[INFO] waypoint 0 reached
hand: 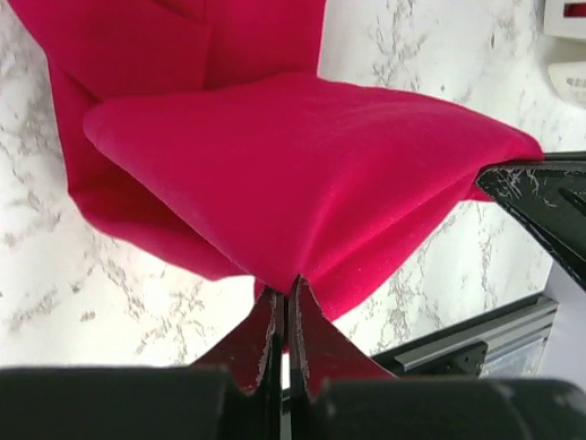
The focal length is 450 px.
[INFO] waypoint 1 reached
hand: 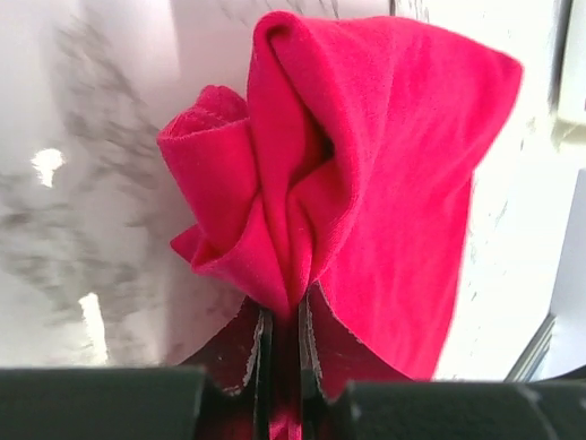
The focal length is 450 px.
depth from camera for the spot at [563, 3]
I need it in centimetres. 41.4
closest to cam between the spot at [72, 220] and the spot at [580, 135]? spot at [72, 220]
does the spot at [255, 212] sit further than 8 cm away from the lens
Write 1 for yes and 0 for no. 1
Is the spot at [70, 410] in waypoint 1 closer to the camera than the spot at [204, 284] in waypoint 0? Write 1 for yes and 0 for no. 1
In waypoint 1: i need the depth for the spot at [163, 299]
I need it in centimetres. 16.1
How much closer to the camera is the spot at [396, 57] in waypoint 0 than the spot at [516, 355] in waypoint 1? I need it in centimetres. 26.0
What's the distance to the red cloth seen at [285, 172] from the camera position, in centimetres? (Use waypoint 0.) 16.5
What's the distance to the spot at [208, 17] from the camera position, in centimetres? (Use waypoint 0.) 27.7
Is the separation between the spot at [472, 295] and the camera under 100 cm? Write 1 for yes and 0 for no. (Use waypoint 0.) 1
